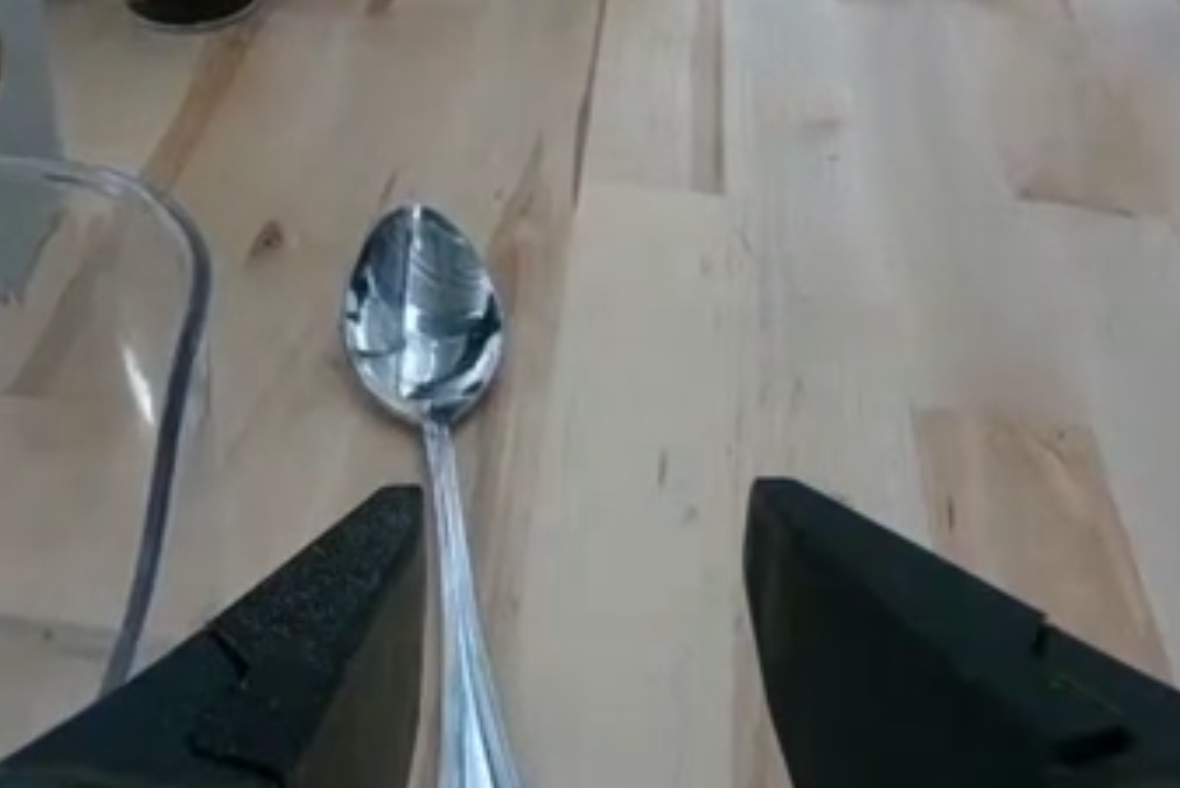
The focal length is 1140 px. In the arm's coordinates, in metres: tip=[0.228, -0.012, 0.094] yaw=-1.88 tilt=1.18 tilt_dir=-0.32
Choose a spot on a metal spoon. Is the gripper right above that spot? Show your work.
Metal spoon: pixel (428, 355)
Going straight down, the gripper lands: below the image
Gap right in the image ≈ -0.022 m
Gap up in the image ≈ 0.125 m
Image right, in the arm's axes = (cos(yaw), sin(yaw)) = (cos(-1.88), sin(-1.88)) = (-0.304, -0.953)
Image up, in the arm's axes = (-sin(yaw), cos(yaw)) = (0.953, -0.304)
Move = gap right × image right + gap up × image up = -0.022 × (-0.304, -0.953) + 0.125 × (0.953, -0.304) = (0.126, -0.017) m
New position = tip + move = (0.228, -0.012) + (0.126, -0.017) = (0.354, -0.029) m
Distance to move = √(0.126² + (-0.017)²) = 0.127 m
Lined up (within 0.02 m)? 0.127 ≥ 0.02, so no
